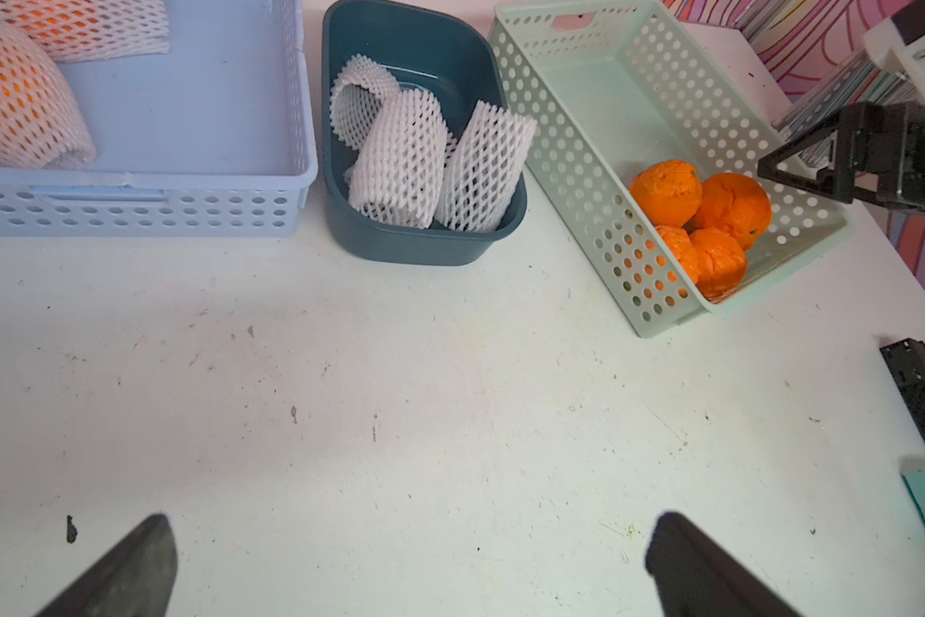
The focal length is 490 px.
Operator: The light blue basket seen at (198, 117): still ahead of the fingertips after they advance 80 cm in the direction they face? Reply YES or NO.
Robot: NO
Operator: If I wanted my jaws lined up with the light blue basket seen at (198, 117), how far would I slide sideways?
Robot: That's 18.3 cm to the left.
